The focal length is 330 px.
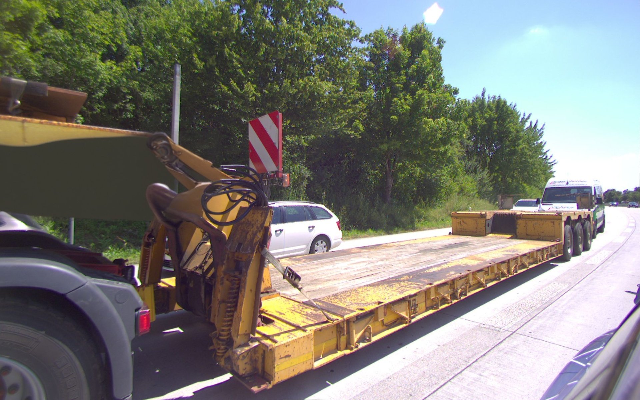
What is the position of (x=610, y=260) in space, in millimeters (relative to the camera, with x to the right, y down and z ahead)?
(7273, 1531, 8156)

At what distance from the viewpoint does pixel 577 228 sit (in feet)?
29.6

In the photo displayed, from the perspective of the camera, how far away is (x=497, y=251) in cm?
585

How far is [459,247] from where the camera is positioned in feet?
21.3

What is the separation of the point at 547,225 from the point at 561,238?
0.46 m

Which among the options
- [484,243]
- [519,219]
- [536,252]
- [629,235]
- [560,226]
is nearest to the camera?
[536,252]

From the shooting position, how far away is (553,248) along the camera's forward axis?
23.0 feet

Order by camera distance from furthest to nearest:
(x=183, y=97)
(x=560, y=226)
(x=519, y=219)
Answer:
(x=519, y=219) → (x=560, y=226) → (x=183, y=97)

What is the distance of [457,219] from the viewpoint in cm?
979

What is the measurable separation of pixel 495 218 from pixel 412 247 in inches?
170

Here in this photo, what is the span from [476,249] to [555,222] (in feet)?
11.3

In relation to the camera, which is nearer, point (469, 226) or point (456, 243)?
point (456, 243)

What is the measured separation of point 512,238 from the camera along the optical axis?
8201mm

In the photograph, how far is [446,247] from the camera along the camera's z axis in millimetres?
6519

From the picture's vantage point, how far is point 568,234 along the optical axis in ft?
26.5

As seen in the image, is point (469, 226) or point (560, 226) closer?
point (560, 226)

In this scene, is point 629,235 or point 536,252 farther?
point 629,235

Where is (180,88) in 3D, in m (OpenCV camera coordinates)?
(-0.98, -0.75, 2.40)

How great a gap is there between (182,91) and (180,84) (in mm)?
51

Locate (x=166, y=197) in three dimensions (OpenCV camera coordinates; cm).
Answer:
(-95, 1, 211)

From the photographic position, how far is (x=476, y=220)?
9371 millimetres

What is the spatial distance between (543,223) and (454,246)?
131 inches

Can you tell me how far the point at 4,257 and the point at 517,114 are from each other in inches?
1590
